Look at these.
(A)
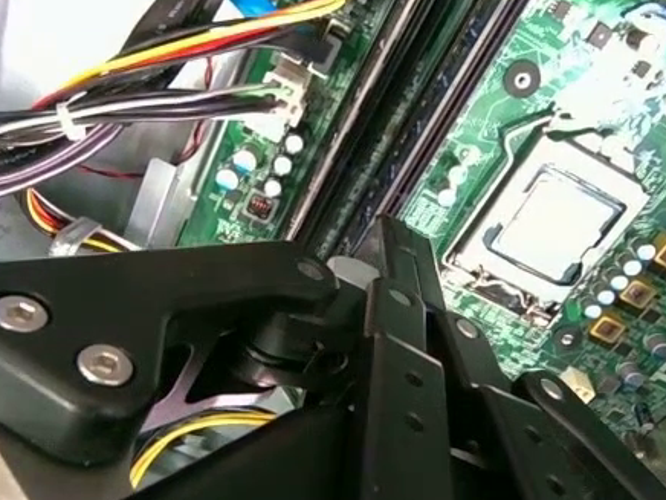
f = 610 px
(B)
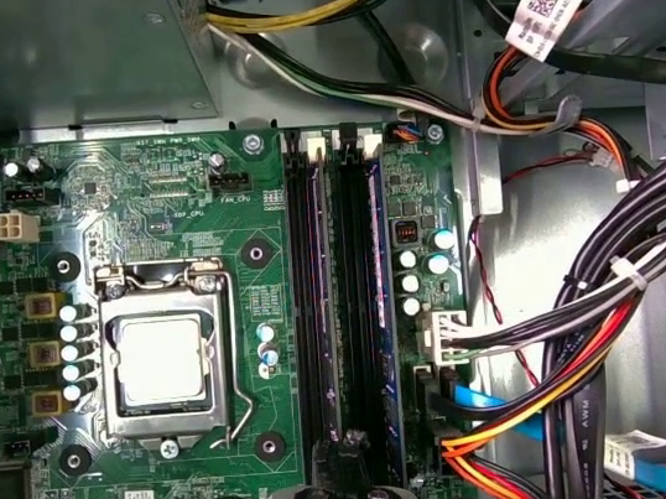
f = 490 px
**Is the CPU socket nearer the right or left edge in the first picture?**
right

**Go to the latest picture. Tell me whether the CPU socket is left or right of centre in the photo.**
left

